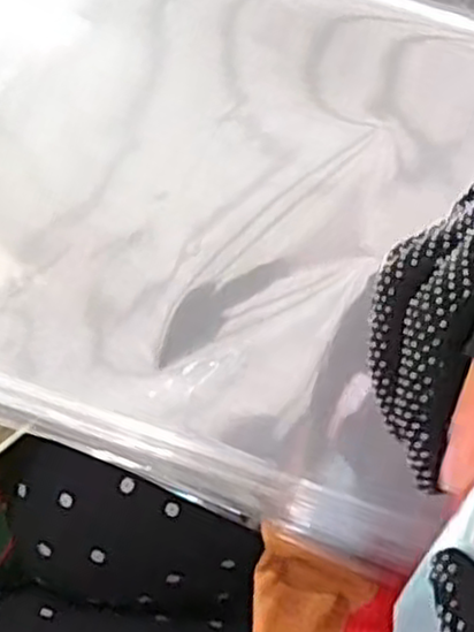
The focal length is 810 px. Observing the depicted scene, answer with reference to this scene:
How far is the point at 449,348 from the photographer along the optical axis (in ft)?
0.77

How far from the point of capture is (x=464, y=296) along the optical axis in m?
0.23

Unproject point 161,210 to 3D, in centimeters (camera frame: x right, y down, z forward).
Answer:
(-3.3, -4.7, 35.4)

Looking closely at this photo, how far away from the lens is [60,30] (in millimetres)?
352

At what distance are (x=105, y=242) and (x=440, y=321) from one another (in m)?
0.16

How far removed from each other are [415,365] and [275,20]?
0.625ft

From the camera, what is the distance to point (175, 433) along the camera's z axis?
326 mm

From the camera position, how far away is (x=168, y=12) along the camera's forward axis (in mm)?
353

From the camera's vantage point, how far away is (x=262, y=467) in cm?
32.9

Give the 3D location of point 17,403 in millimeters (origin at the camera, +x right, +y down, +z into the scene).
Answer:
(-88, 34, 328)

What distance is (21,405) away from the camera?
32.8 centimetres

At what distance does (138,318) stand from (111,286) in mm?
18

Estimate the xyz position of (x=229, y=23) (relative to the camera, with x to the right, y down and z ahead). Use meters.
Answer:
(-0.003, -0.133, 0.356)

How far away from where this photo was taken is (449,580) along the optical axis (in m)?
0.22

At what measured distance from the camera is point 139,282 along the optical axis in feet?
1.13

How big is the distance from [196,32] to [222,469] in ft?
0.62
